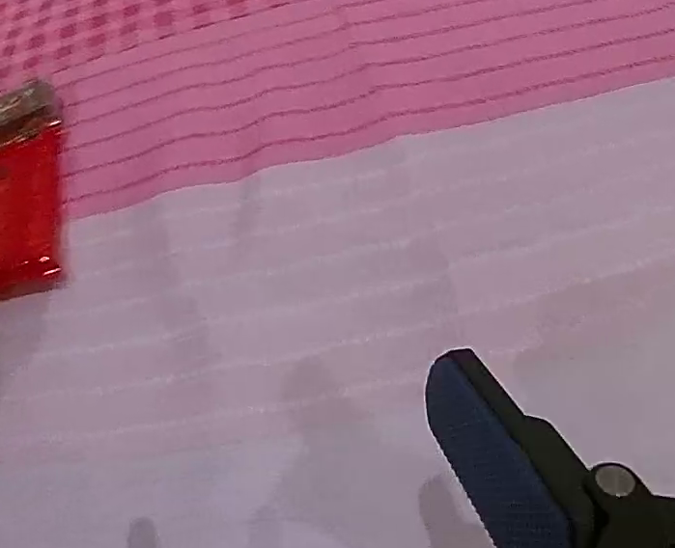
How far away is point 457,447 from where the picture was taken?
0.105m

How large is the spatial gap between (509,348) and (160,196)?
0.181m

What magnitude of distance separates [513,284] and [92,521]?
0.635 ft

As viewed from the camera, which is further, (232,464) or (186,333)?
(186,333)

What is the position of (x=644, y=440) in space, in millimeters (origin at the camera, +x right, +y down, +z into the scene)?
(123, 67, 204)

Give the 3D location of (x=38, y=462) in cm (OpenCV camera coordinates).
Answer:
(-12.1, 8.5, 22.1)

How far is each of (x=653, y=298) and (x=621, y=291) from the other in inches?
0.62

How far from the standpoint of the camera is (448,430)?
109mm

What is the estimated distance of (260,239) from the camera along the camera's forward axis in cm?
26.8

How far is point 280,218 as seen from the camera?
272mm

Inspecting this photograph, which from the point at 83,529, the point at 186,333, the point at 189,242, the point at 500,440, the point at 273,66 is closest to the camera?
the point at 500,440

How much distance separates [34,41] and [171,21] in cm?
11.7

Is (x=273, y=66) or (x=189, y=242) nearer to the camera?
(x=189, y=242)

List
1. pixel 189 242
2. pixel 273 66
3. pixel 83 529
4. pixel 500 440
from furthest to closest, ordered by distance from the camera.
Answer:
1. pixel 273 66
2. pixel 189 242
3. pixel 83 529
4. pixel 500 440

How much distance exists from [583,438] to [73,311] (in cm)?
22.8

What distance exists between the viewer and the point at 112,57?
351 millimetres

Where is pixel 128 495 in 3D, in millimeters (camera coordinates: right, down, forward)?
(-76, 90, 213)

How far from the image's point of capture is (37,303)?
0.261 m

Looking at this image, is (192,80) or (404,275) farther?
(192,80)

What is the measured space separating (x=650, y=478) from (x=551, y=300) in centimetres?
8.5

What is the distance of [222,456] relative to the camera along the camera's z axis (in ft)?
0.720

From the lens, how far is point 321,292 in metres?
0.251

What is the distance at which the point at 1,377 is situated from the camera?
0.242m
